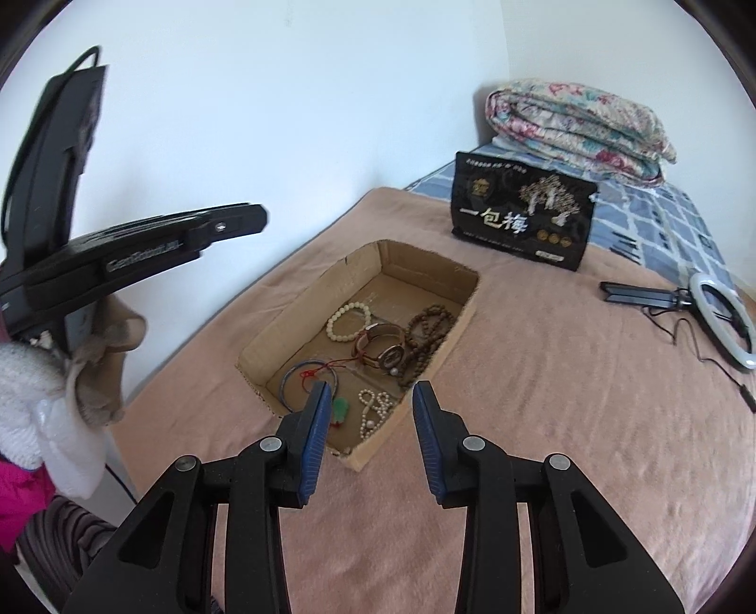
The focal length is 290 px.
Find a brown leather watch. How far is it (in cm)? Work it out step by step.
Pixel: (390, 359)
Endpoints: (356, 338), (405, 352)
Size in the image = sqrt((405 - 356)^2 + (352 - 338)^2) = 51 px
Physical size ≈ 6.0 cm
Distance = focal length * physical size / size in the image = 290 * 6.0 / 51 = 34.1 cm
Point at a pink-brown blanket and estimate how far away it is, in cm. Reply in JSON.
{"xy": [549, 367], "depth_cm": 28.9}
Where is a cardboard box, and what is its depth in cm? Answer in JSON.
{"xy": [400, 280], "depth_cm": 42.1}
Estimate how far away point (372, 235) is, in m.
0.528
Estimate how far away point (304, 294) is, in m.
0.346
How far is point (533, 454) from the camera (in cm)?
22.7
